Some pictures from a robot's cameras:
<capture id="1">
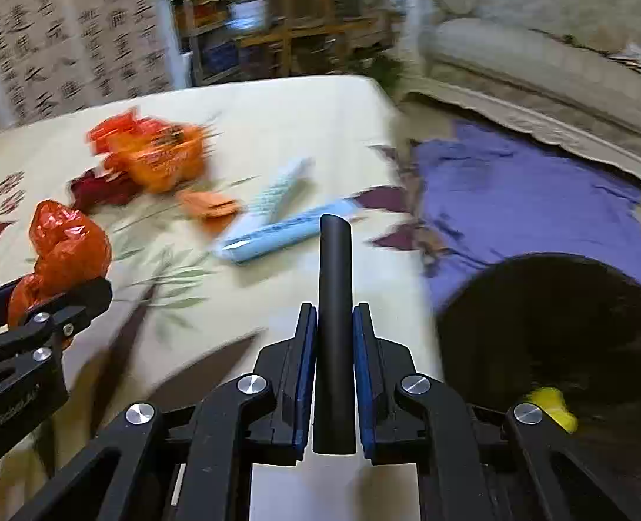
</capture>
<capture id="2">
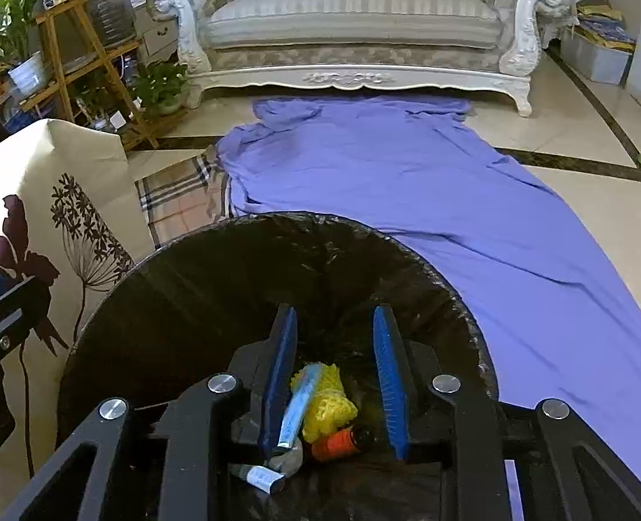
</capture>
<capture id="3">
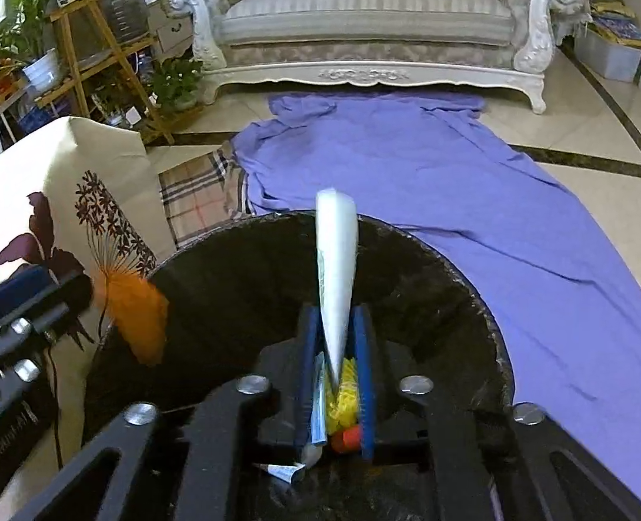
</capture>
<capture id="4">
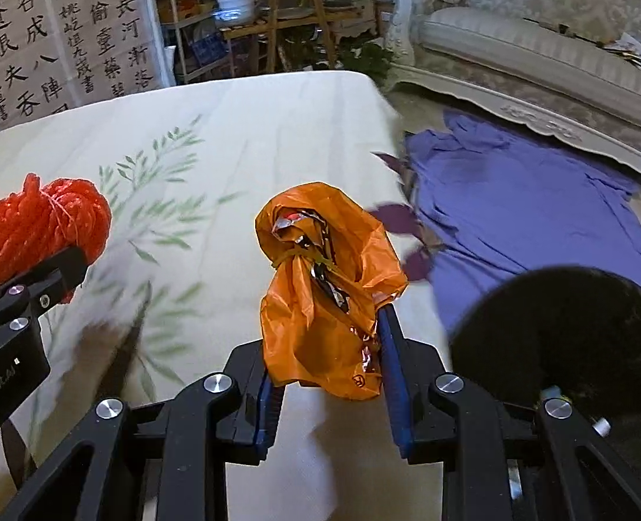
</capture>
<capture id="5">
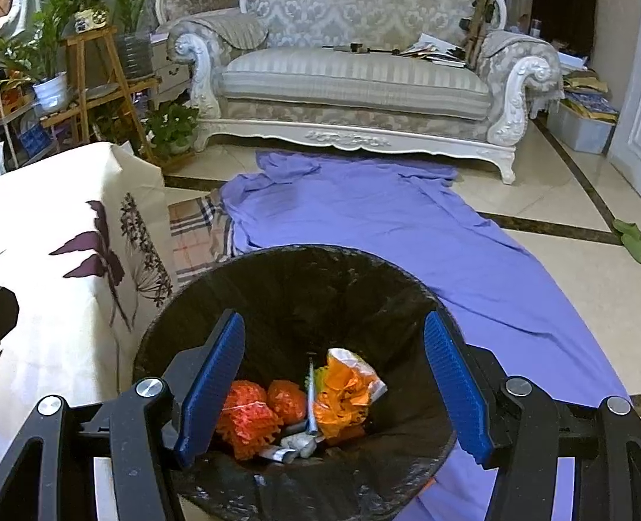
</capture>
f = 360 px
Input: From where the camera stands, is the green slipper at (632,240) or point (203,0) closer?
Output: The nearer one is the green slipper at (632,240).
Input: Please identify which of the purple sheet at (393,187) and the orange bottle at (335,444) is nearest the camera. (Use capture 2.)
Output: The closer one is the orange bottle.
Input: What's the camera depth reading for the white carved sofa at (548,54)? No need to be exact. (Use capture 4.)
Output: I'd say 1044 millimeters.
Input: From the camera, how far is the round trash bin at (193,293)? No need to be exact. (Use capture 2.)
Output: Estimated at 278 millimeters.
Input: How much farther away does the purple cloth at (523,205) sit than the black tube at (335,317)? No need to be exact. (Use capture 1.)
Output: Estimated 1004 millimeters.
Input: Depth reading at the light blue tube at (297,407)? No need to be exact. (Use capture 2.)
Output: 289 millimeters, roughly.
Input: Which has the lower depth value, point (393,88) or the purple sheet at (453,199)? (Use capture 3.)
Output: The purple sheet at (453,199), it seems.
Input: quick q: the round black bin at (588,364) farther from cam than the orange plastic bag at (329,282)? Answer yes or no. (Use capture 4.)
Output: Yes.
